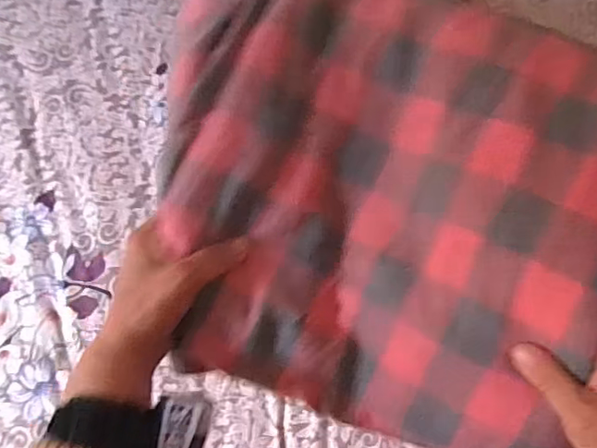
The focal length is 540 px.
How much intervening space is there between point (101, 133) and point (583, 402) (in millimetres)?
781

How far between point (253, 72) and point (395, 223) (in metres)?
0.15

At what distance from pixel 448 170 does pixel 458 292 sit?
3.55 inches

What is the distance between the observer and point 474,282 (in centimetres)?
34.0

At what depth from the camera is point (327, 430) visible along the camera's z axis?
0.67 meters

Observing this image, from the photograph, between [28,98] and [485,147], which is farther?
[28,98]

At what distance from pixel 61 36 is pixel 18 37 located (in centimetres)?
7.8

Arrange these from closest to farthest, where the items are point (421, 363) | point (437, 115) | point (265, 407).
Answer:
1. point (421, 363)
2. point (437, 115)
3. point (265, 407)

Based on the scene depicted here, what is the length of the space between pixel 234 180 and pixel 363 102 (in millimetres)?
118

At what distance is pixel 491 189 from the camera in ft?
1.15

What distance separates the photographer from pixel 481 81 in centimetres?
38.8

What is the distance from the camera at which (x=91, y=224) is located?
0.83m

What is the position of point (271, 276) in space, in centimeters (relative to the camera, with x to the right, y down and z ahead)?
(-1.8, 4.1, 40.6)

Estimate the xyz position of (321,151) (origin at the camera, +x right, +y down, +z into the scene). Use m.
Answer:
(0.020, -0.054, 0.425)

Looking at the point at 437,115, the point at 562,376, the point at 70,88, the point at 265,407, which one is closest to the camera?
the point at 562,376

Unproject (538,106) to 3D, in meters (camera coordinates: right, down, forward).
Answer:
(0.165, -0.080, 0.363)

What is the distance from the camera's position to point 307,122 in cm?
42.7

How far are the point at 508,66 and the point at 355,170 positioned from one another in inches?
5.25

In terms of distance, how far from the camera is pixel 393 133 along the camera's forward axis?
0.42 meters

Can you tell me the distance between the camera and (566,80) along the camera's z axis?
365 mm

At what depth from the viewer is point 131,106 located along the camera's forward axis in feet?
2.89

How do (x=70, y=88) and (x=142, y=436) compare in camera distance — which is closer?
(x=142, y=436)

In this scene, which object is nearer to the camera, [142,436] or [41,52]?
[142,436]
